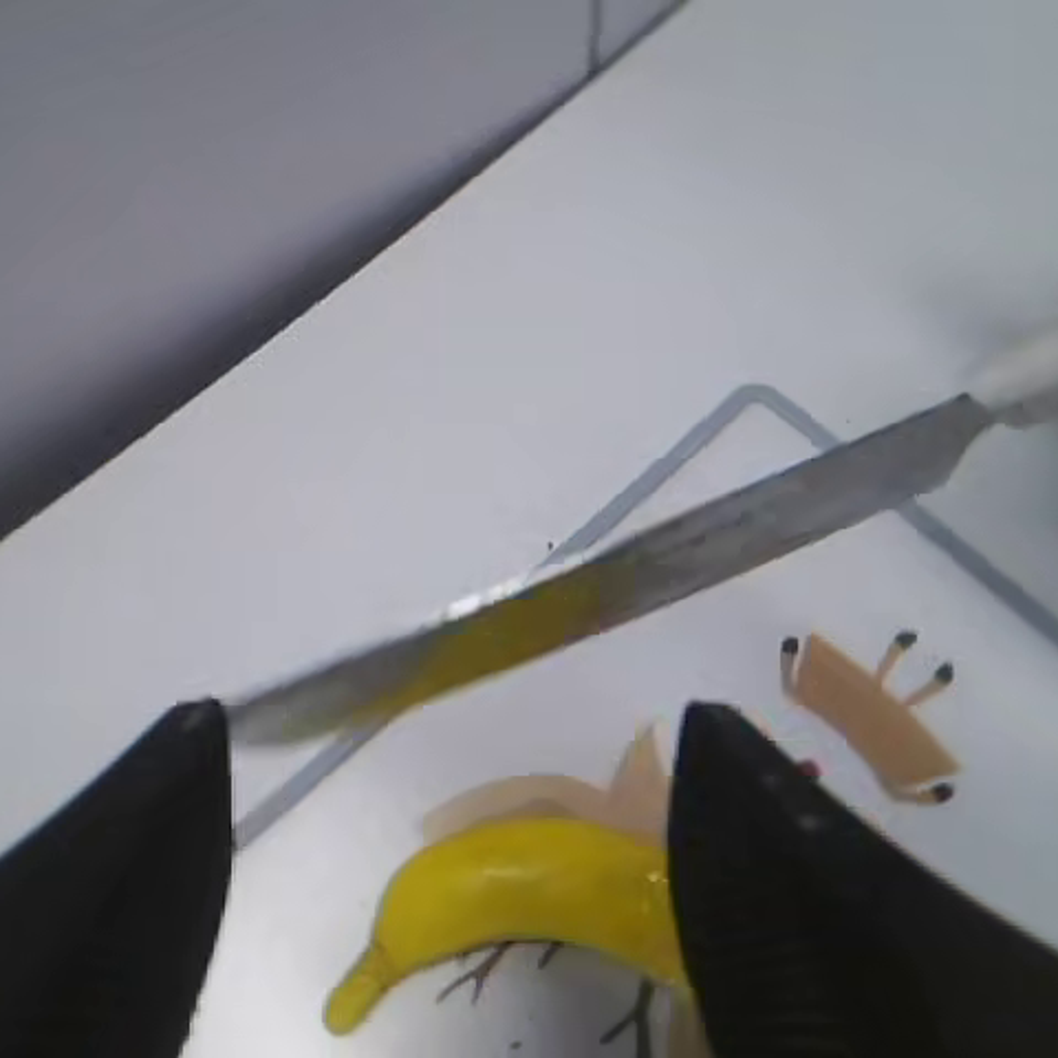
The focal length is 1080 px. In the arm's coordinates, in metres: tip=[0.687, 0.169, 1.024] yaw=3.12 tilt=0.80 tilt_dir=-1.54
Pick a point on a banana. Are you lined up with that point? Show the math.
Banana: pixel (536, 902)
Spot straight below the gripper: (477, 931)
Gap right in the image ≈ 0.017 m
Gap up in the image ≈ 0.007 m
Image right, in the arm's axes = (cos(yaw), sin(yaw)) = (cos(3.12), sin(3.12)) = (-1.000, 0.022)
Image up, in the arm's axes = (-sin(yaw), cos(yaw)) = (-0.022, -1.000)
Move = gap right · image right + gap up · image up = 0.017 · (-1.000, 0.022) + 0.007 · (-0.022, -1.000) = (-0.017, -0.007) m
New position = tip + move = (0.687, 0.169) + (-0.017, -0.007) = (0.670, 0.162) m
Distance to move = √((-0.017)² + (-0.007)²) = 0.018 m
Lined up (within 0.02 m)? 0.018 < 0.02, so yes
